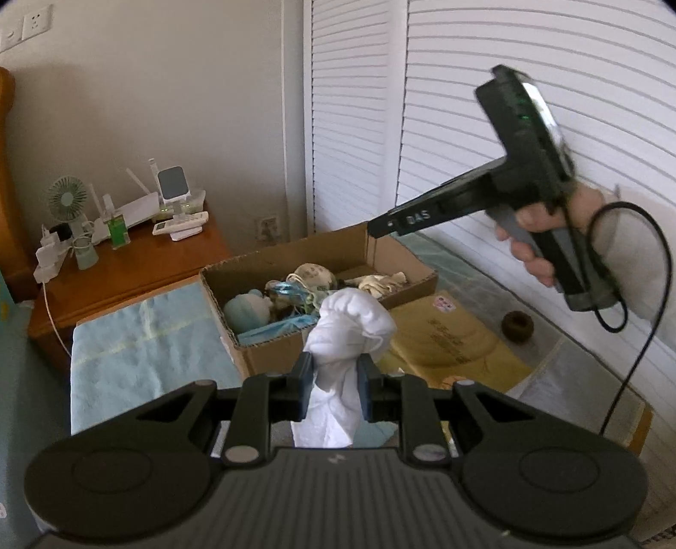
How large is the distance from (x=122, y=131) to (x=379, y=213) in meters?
0.713

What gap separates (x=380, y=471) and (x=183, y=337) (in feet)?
1.130

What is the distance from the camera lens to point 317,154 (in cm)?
89.5

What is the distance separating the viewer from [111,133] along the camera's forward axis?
635 millimetres

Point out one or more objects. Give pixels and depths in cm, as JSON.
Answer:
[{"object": "flat yellow-brown carton", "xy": [451, 339], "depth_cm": 26.2}, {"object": "dark brown scrunchie", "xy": [517, 325], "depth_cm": 33.5}, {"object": "pale blue plush", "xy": [247, 307], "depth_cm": 30.9}, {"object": "white face mask", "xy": [348, 331], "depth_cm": 14.5}, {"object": "open cardboard box", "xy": [262, 352], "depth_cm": 25.1}]

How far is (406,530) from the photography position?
0.124 ft

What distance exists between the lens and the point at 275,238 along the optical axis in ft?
3.592

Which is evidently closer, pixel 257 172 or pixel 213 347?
pixel 213 347

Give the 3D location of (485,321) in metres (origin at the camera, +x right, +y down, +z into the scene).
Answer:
(0.179, 0.056, 0.355)

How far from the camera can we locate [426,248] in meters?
0.495

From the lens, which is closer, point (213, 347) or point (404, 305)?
point (404, 305)

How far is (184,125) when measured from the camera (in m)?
0.744

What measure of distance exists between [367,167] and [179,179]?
0.429 m

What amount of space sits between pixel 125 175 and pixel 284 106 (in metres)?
0.505

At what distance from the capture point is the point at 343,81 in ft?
2.201

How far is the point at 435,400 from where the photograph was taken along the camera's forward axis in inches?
3.59

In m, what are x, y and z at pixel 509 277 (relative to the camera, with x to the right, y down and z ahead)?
(0.253, 0.003, 0.424)

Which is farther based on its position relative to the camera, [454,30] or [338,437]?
[454,30]
